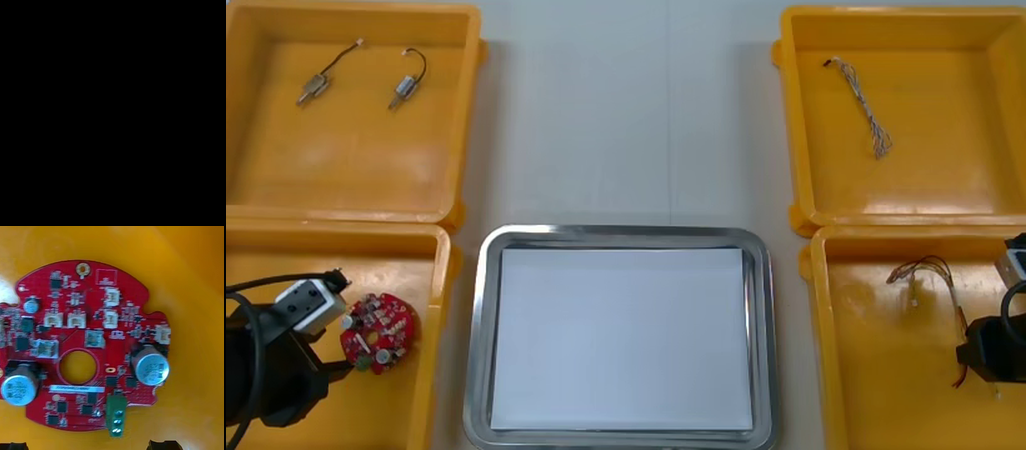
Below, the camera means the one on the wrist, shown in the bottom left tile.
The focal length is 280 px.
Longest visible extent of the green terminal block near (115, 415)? 2.2 centimeters
